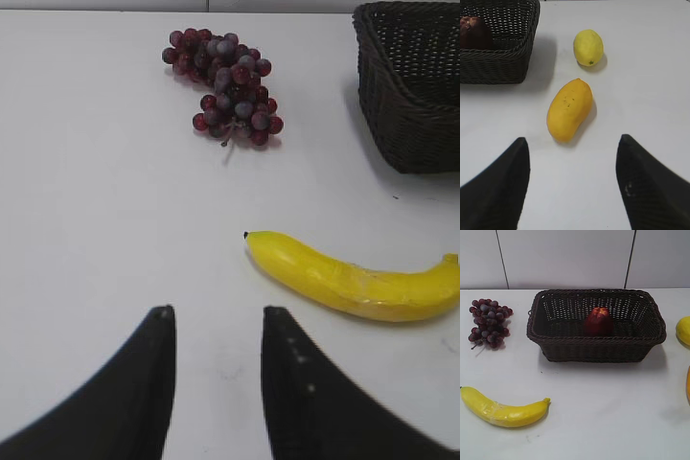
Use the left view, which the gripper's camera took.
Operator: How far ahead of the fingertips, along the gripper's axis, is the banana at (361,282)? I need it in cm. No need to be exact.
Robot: Approximately 19 cm
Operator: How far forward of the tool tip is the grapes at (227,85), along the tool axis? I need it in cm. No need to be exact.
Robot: Approximately 35 cm
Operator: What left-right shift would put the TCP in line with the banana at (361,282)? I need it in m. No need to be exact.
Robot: 0.10 m to the right
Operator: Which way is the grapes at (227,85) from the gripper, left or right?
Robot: Right
